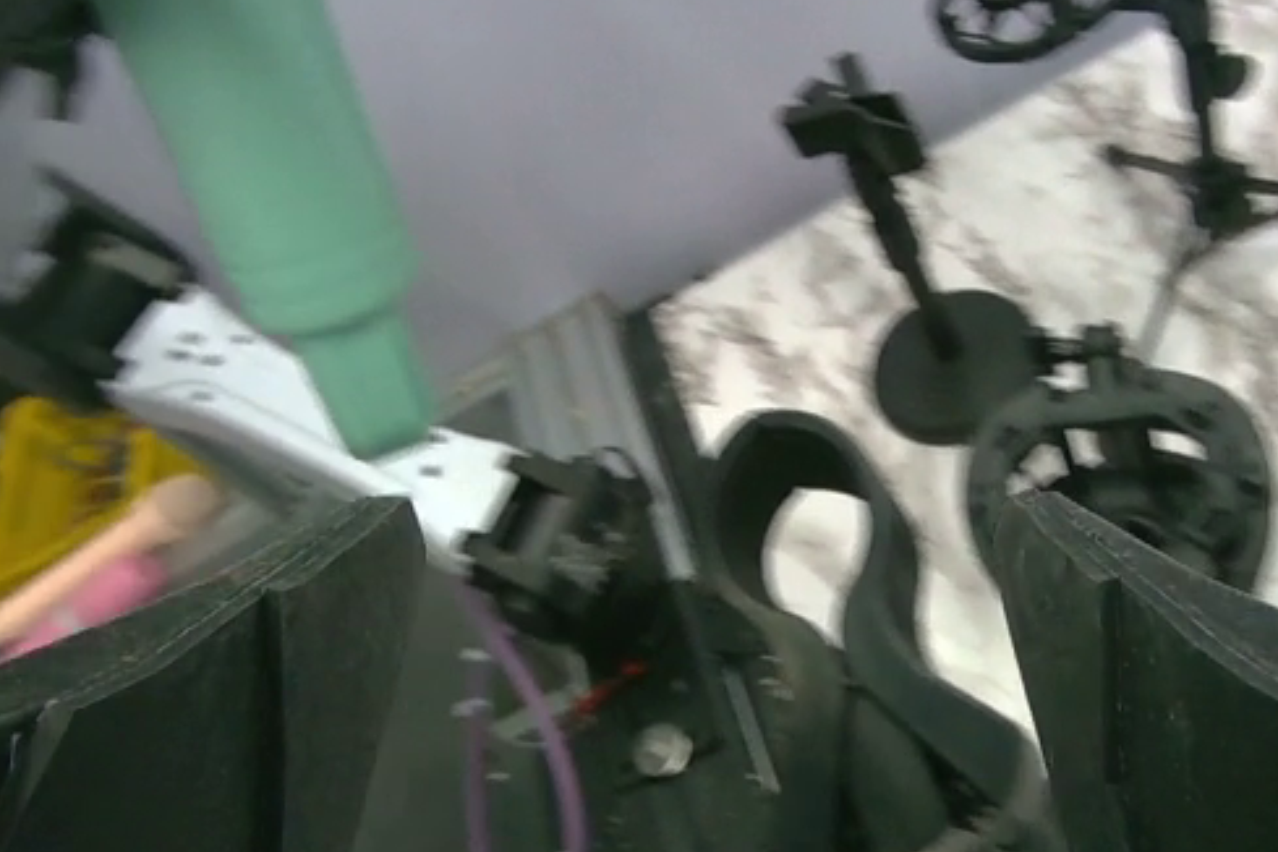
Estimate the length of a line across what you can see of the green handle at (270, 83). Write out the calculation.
Actual size: about 3.0 cm
Edge pixels: (154, 125), (344, 57)
Apparent size = sqrt((344 - 154)^2 + (125 - 57)^2) = 202 px
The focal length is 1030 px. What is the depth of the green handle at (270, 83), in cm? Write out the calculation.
Distance from the camera = focal length * actual size / apparent size = 1030 * 3.0 / 202 = 15.3 cm
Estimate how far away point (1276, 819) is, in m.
0.072
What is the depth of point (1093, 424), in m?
0.358
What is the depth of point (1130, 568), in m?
0.106
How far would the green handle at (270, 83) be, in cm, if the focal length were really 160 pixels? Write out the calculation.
Distance from the camera = focal length * actual size / apparent size = 160 * 3.0 / 202 = 2.4 cm
